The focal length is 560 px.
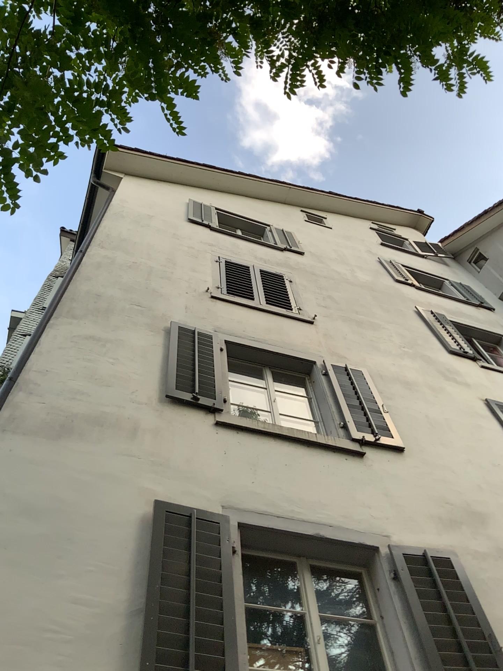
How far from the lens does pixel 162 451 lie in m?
4.27

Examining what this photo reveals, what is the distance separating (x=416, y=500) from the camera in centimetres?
472

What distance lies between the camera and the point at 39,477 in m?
3.69

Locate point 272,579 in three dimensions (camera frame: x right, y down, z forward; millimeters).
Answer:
(145, 1782, 4078)

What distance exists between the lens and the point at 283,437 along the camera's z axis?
4.91 metres

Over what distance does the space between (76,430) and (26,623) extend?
1505mm

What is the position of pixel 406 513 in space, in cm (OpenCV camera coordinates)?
(124, 145, 452)

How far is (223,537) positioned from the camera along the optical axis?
3.65 m

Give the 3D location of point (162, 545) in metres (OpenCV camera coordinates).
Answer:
(-0.56, 1.31, 3.47)

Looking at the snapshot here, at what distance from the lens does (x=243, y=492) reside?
4.17 m

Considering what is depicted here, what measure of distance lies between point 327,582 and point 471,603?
1.01 m

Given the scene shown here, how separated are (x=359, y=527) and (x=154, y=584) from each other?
1674mm

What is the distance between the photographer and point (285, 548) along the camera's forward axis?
4.01 meters

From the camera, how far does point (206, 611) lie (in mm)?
3182

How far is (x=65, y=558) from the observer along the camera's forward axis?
325 centimetres
